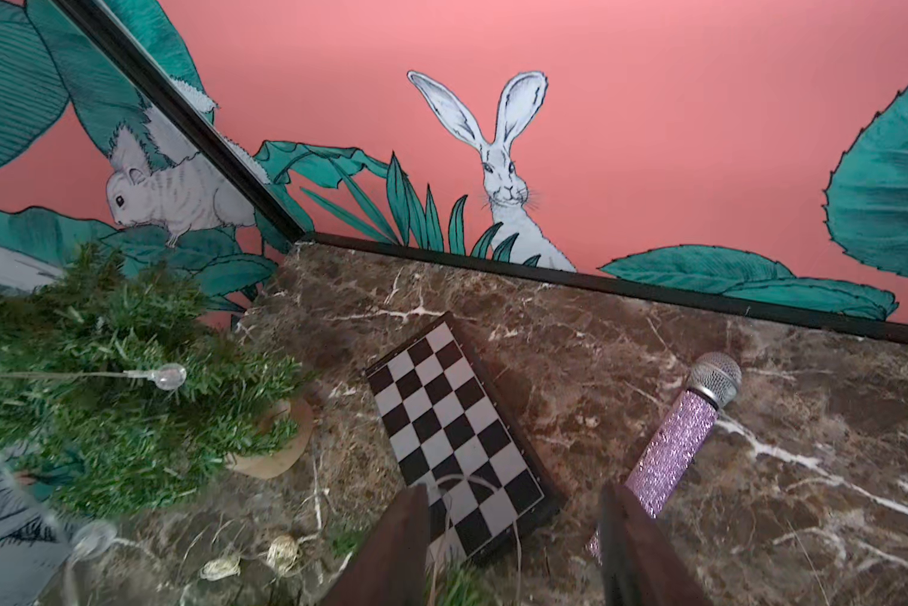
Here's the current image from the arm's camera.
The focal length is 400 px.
(1) From this vantage point, how far off is the checkerboard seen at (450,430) in metres?
Solution: 0.486 m
(2) Report the distance the purple glitter microphone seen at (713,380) lies ahead of the fingertips along the gripper's heading. [metres]
Solution: 0.273 m
